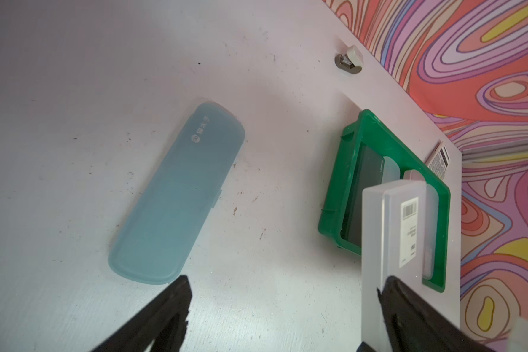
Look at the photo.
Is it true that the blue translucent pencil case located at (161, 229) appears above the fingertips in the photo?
yes

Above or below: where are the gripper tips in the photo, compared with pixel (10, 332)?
above

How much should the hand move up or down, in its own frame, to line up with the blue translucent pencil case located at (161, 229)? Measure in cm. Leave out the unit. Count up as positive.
-6.8

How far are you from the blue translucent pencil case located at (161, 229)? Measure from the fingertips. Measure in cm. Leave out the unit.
19.7

